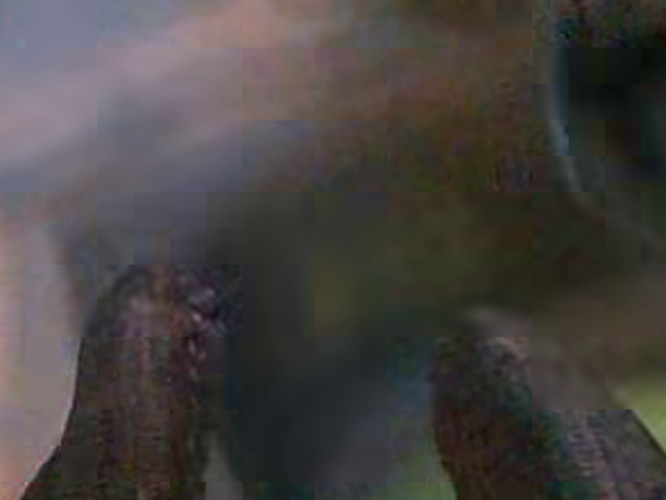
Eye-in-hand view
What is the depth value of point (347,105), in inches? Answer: 20.1 in.
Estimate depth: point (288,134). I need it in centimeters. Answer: 50.0 cm.
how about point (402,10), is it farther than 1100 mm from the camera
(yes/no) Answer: No.
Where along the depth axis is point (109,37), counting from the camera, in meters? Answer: 0.475 m.
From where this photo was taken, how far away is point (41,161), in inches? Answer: 19.0 in.
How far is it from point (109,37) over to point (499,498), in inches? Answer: 17.2 in.
